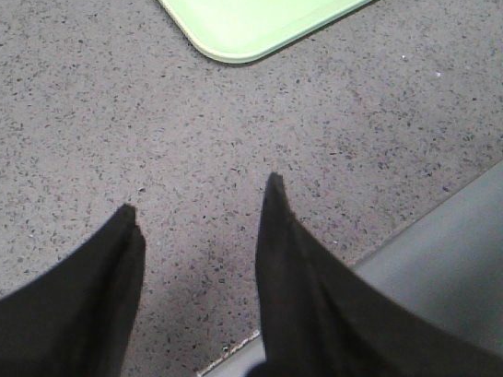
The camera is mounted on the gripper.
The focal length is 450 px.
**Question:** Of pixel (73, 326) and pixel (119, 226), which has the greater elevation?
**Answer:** Pixel (73, 326).

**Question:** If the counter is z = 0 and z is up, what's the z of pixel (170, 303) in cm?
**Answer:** 0.0cm.

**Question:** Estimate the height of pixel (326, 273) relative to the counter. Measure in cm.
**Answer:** 15.5cm.

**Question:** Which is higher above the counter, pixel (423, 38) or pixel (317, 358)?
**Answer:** Pixel (317, 358).

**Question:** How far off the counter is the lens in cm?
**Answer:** 24.2cm.

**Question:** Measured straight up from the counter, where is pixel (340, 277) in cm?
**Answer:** 15.6cm.

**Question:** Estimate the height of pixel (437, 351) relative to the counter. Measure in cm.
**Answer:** 17.2cm.

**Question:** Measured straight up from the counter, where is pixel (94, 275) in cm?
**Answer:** 15.8cm.

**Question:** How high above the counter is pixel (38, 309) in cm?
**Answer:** 16.6cm.

